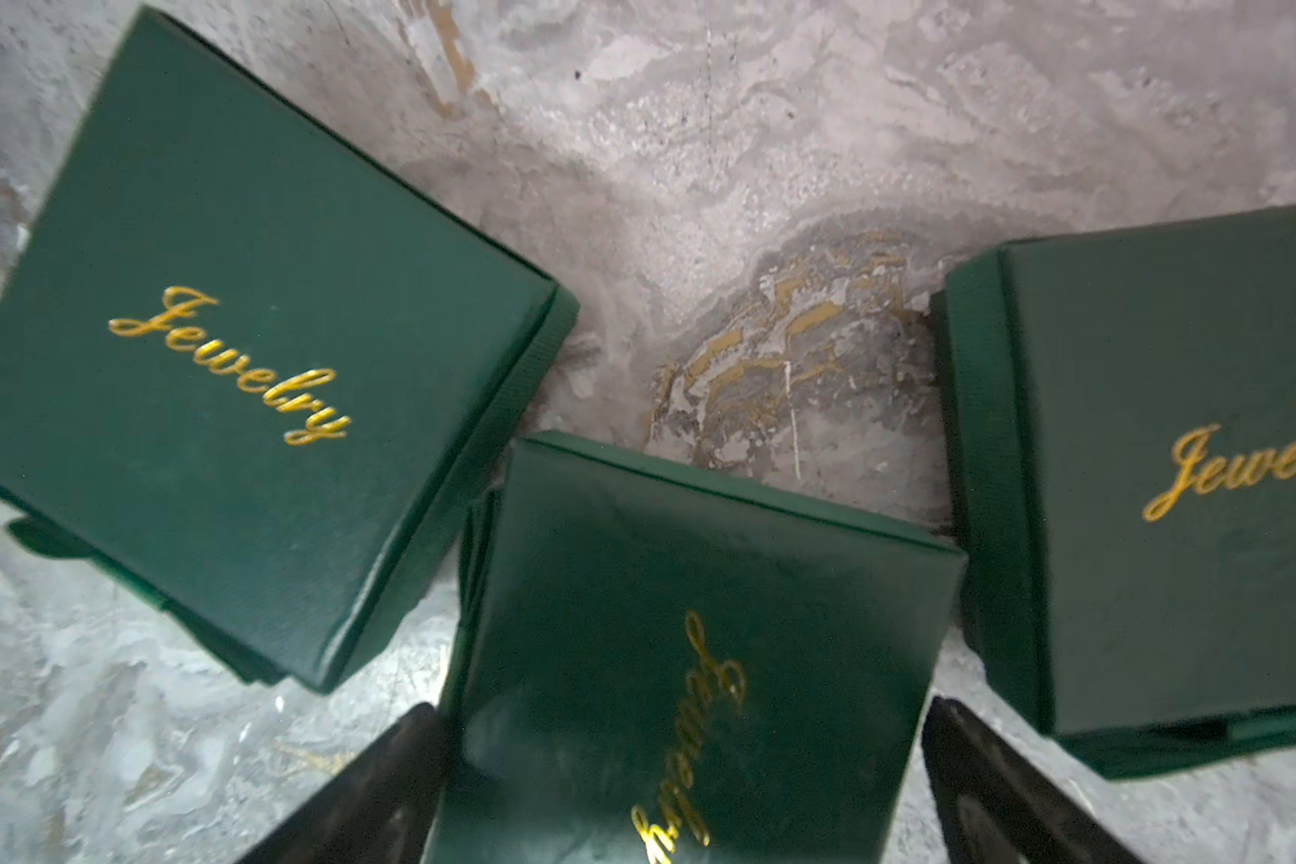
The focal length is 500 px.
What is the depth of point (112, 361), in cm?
9.1
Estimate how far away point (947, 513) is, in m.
0.128
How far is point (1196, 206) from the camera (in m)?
0.123
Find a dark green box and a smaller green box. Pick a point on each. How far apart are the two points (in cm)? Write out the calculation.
Dark green box: pixel (278, 351), depth: about 9.1 cm
Smaller green box: pixel (702, 624), depth: about 8.6 cm
Offset across the image: about 8.8 cm
Depth offset = 9.1 - 8.6 = 0.5 cm
Distance = sqrt(offset across the image^2 + depth offset^2) = sqrt(8.8^2 + 0.5^2) = 8.8 cm
